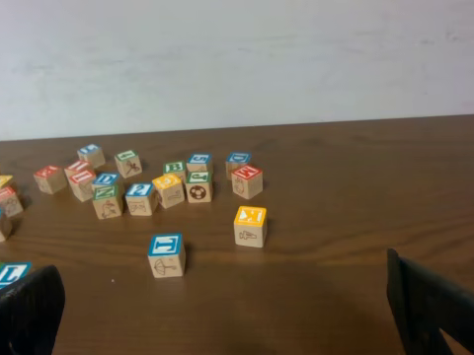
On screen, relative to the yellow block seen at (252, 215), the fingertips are lower.
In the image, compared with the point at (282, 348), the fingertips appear higher.
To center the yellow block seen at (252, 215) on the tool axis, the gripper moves 3 centimetres right and 11 centimetres down.
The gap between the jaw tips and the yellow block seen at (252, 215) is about 24 centimetres.
